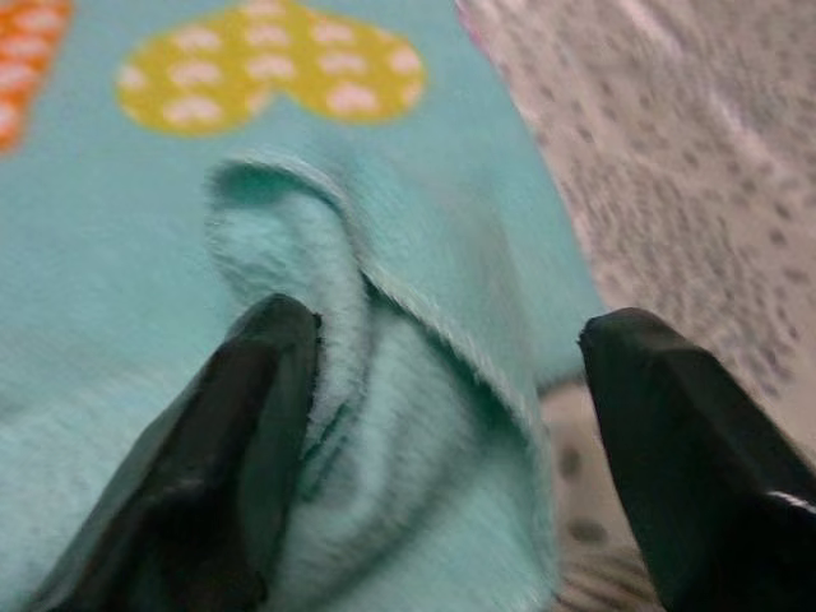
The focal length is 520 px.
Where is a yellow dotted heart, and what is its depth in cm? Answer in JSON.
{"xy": [274, 75], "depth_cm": 20.8}
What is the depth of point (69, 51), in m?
0.212
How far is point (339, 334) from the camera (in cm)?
8.9
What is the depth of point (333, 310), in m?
0.091
